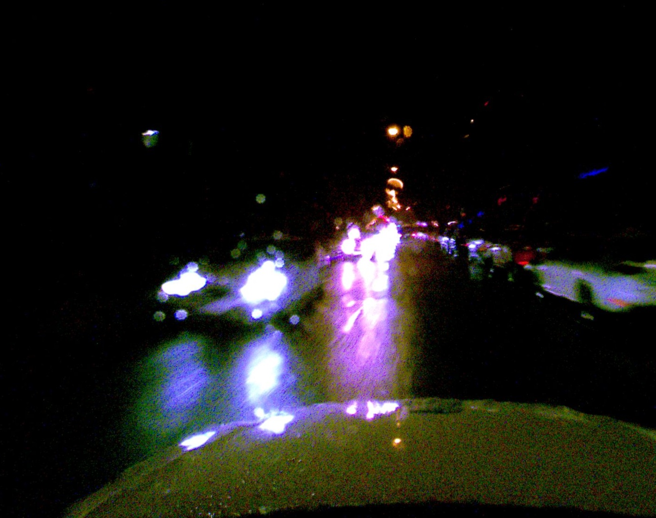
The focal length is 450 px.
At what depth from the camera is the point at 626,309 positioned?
5914mm

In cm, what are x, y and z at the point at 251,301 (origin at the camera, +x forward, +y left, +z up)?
(809, 126, -69)

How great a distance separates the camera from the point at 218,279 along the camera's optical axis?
26.8 ft

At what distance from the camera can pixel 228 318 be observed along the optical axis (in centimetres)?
807

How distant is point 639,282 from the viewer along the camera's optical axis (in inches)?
209

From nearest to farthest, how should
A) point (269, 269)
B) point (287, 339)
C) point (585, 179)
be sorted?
1. point (287, 339)
2. point (269, 269)
3. point (585, 179)

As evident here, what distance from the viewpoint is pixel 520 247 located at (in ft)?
38.8

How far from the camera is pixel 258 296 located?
811cm

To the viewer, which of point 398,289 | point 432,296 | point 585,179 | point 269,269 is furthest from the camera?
point 585,179

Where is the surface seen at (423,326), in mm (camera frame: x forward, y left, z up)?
(7136, -1491, -1066)

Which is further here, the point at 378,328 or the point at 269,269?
the point at 269,269

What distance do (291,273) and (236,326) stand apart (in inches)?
51.6

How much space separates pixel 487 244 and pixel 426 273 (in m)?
3.92

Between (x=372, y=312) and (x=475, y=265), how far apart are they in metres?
10.9

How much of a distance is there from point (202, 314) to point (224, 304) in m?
0.38

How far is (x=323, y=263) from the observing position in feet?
35.9

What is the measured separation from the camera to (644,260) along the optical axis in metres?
5.86

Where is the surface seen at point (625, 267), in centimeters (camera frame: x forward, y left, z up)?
(590, -424, -15)

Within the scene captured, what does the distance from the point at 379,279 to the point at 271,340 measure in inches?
249

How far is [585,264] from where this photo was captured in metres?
6.88

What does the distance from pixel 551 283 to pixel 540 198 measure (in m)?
34.1

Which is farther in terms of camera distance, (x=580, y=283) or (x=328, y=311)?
(x=328, y=311)

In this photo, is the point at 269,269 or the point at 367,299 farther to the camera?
the point at 367,299
